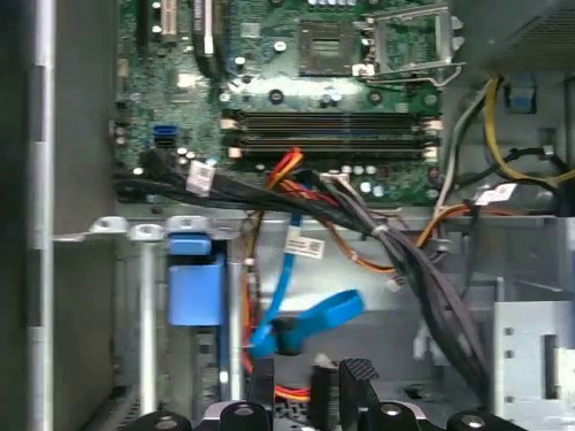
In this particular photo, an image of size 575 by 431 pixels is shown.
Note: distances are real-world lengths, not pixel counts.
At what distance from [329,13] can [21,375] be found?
0.30 m

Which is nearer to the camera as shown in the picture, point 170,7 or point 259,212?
point 259,212

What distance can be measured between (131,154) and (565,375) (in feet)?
0.97

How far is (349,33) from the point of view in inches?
13.51

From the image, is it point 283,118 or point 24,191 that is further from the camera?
point 283,118

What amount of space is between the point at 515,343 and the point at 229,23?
28.1cm

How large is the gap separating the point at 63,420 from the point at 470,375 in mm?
213

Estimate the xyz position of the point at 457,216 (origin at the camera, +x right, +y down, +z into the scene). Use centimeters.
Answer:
(11.6, 0.1, 31.3)

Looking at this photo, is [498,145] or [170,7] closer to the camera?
[170,7]

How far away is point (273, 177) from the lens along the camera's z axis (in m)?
0.28

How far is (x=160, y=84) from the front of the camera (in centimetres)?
33.6

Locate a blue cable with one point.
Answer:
(306, 316)

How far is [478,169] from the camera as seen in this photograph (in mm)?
357

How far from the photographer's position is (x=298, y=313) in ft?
1.17

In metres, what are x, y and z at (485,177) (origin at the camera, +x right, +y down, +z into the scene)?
(0.154, -0.030, 0.356)

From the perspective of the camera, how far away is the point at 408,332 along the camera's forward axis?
0.36 meters

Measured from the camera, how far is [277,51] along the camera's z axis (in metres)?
0.34

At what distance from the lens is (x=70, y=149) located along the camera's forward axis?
0.802ft
